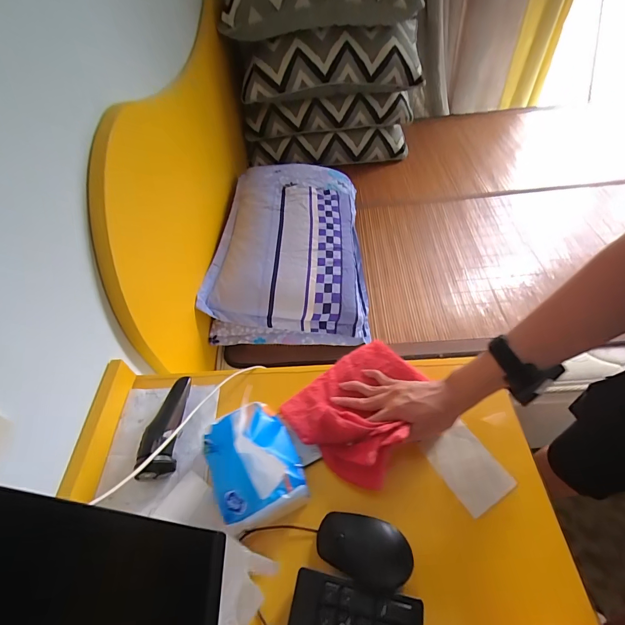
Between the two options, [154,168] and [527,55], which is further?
[527,55]

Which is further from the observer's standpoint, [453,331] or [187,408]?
[453,331]

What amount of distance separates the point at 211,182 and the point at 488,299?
47.80 inches

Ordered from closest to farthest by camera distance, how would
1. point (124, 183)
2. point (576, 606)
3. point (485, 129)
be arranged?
1. point (576, 606)
2. point (124, 183)
3. point (485, 129)

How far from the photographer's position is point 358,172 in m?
1.446

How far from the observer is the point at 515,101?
1.785m

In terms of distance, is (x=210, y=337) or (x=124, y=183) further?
(x=124, y=183)

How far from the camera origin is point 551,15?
1508mm

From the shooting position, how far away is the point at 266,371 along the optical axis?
1.875ft

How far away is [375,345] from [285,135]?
1.191 meters

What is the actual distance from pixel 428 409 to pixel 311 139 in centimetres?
129.4

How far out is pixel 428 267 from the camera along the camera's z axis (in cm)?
110.7

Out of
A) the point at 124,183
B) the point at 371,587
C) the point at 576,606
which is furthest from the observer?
the point at 124,183

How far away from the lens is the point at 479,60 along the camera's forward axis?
1682 mm

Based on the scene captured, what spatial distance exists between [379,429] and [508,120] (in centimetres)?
170.7

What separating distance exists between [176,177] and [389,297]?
1022mm

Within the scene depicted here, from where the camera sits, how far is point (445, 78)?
5.111ft

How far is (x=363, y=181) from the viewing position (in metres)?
1.404

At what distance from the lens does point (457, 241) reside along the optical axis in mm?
1164

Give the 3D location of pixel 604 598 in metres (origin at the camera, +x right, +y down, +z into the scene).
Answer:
(0.778, 0.761, 0.933)

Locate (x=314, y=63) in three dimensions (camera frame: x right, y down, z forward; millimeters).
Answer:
(6, -838, 1180)

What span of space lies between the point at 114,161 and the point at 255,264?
0.750m

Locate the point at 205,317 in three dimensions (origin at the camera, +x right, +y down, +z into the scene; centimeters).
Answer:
(-26.4, 1.3, 86.1)
